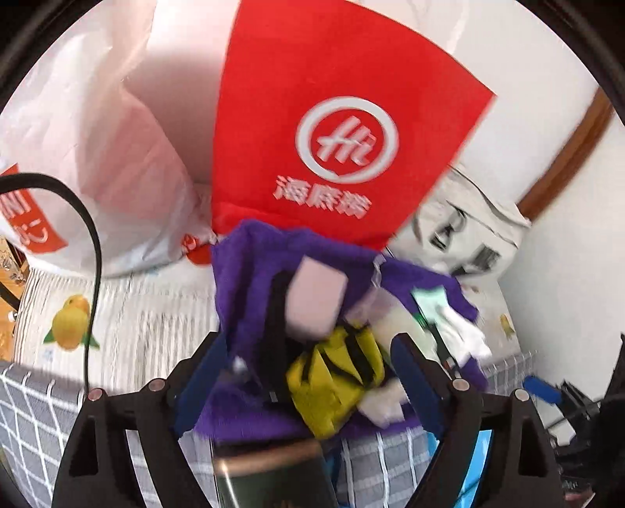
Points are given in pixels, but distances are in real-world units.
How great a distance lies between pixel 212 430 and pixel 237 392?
37mm

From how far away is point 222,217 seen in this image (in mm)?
251

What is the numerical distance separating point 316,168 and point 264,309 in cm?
14.3

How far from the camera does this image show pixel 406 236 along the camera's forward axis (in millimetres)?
318

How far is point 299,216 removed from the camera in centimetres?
25.1

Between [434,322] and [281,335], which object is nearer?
[281,335]

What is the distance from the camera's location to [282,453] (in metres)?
0.125

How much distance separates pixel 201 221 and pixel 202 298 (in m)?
0.097

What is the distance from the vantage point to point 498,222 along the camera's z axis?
0.301 m

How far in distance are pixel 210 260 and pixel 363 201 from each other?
176 mm

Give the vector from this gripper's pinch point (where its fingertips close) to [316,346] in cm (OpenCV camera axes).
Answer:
(0.6, 2.2, 4.4)

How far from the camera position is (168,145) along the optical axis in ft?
0.549

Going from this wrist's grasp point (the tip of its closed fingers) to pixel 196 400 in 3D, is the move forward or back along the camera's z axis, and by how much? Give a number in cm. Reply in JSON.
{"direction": "back", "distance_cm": 6.0}

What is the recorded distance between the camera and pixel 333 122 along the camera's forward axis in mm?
163

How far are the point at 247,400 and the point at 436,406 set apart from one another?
138 mm

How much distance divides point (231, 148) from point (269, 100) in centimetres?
5.6

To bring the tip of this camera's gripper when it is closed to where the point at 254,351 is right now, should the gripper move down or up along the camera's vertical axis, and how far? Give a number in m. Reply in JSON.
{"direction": "down", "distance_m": 0.029}

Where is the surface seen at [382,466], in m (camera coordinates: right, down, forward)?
(0.078, 0.206, 0.182)

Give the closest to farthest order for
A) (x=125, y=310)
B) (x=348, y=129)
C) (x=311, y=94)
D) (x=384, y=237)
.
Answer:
(x=311, y=94) < (x=348, y=129) < (x=125, y=310) < (x=384, y=237)

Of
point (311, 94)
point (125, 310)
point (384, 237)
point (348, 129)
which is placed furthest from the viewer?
point (384, 237)

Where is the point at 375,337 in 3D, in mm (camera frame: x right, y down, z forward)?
(69, 68, 232)

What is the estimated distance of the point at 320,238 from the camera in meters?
0.272

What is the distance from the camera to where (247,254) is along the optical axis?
0.244 metres

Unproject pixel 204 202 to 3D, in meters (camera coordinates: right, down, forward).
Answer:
(-0.135, -0.090, 0.282)

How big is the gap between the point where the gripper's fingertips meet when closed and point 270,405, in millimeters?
78

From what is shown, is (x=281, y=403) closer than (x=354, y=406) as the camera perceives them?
Yes

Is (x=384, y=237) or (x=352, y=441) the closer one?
(x=352, y=441)
